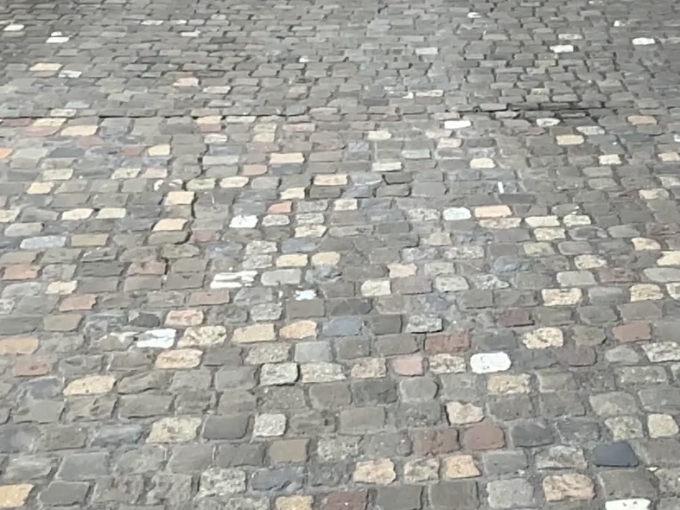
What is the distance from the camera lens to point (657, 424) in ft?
9.00

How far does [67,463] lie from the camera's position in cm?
276

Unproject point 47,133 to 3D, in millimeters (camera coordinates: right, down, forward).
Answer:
(-954, -401, 4621)

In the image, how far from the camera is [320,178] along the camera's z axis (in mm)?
4129

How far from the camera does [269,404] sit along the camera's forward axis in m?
2.95

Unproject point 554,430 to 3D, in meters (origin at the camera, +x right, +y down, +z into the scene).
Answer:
(0.43, 0.36, 2.76)

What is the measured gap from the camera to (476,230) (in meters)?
3.72

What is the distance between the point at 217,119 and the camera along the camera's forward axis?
4.66 metres

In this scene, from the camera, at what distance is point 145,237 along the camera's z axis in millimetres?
3799

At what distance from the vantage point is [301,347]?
3181 mm

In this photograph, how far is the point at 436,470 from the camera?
8.72 ft
